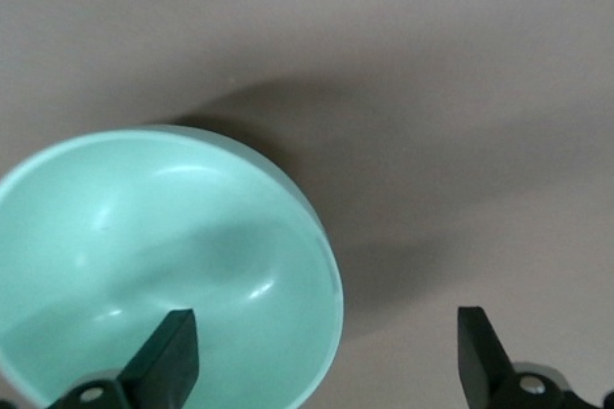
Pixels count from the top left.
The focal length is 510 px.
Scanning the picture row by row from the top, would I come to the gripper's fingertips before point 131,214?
no
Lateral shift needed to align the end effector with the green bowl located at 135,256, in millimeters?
88mm to the left
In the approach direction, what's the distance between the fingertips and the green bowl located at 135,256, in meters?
around 0.061m
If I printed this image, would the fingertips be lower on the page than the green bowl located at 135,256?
yes
